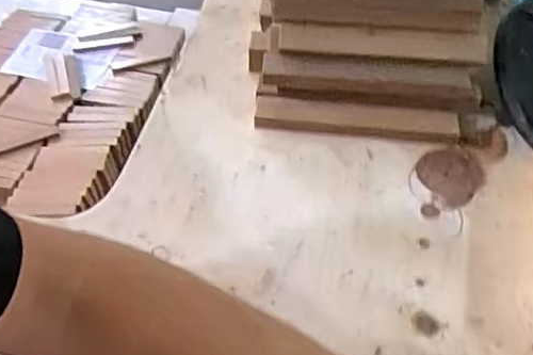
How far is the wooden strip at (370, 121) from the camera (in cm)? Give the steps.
Endpoints: (254, 110), (461, 129)
Physical size ≈ 17.9 cm
Apparent size = √((461 − 254)² + (129 − 110)²) = 208 px
Focal length ≈ 630 px
Distance = focal length × physical size / apparent size = 630 × 17.9 / 208 = 54.2 cm
